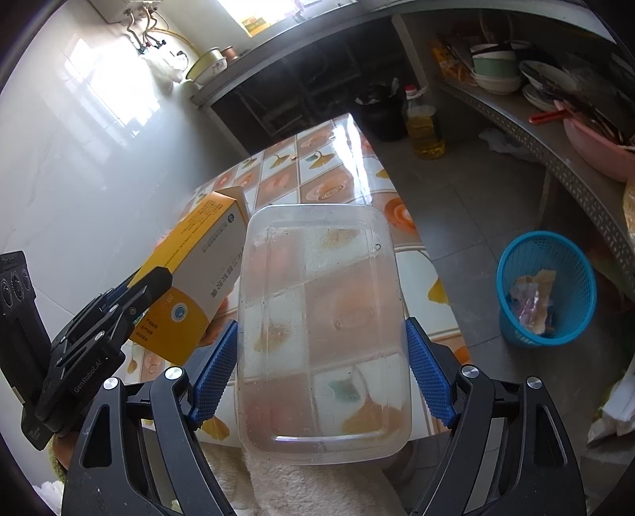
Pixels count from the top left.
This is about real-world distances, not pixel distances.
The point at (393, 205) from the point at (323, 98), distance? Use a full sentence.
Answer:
Measured point to point, the point at (393, 205) and the point at (323, 98) are 132.9 cm apart.
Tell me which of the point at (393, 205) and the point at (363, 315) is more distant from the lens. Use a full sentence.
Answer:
In this photo, of the point at (393, 205) and the point at (363, 315), the more distant one is the point at (393, 205).
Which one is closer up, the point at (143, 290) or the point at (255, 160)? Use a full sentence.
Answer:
Of the point at (143, 290) and the point at (255, 160), nearest the camera position is the point at (143, 290).
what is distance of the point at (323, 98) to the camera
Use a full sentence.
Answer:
The z-distance from the camera to the point at (323, 98) is 124.4 cm.
